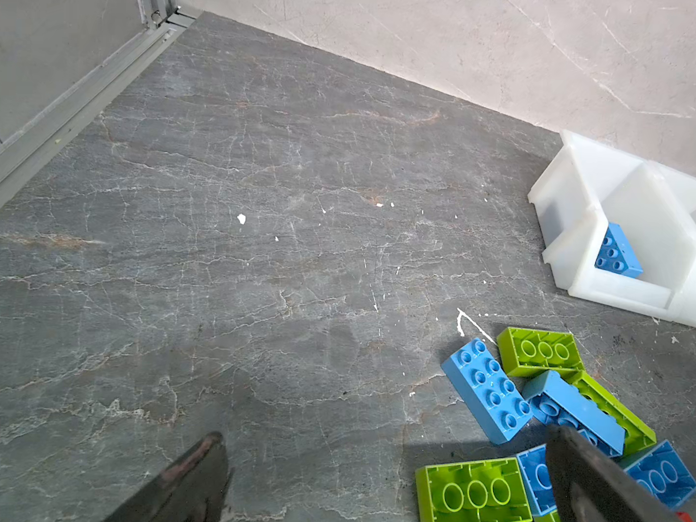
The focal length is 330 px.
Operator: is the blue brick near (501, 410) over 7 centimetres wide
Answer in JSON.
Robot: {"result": false}
